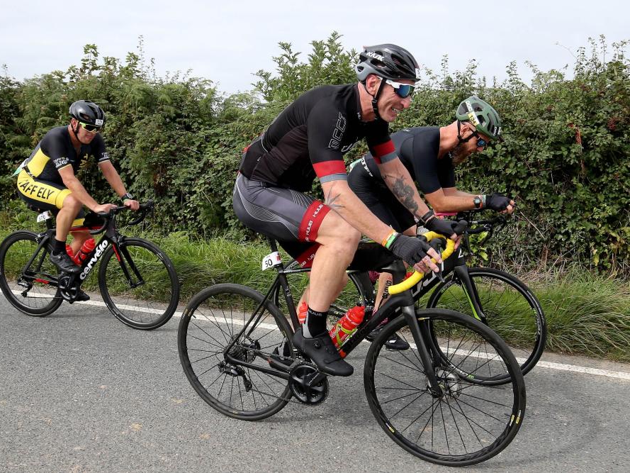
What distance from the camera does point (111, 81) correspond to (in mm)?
9763

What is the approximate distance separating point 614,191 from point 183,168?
5.61m

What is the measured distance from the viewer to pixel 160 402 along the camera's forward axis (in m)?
3.92

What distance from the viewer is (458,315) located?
9.74 feet

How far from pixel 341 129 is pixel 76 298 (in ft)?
12.6

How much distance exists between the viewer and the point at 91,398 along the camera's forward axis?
156 inches

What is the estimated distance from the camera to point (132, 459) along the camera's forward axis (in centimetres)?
322

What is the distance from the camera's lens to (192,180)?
8.51 meters

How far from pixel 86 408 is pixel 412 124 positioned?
15.7 feet

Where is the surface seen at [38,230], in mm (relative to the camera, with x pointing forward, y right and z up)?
(9671, -4508, 104)

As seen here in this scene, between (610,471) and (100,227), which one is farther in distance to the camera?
(100,227)

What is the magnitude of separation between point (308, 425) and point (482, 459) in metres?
1.07

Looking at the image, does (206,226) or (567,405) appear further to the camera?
(206,226)

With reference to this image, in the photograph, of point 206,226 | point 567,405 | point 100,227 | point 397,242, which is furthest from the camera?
point 206,226

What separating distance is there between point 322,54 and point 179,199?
296 cm

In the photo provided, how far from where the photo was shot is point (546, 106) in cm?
636

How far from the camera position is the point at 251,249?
6957 millimetres

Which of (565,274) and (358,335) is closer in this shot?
(358,335)

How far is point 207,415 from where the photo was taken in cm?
377

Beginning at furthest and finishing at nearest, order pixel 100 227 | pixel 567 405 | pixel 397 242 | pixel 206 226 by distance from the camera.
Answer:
pixel 206 226 > pixel 100 227 > pixel 567 405 > pixel 397 242

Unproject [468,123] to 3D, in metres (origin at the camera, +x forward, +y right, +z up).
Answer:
(4.21, 1.10, 0.81)

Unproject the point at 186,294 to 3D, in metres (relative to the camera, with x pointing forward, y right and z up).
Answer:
(6.34, -1.38, -0.62)

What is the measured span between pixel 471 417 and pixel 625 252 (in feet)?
11.3
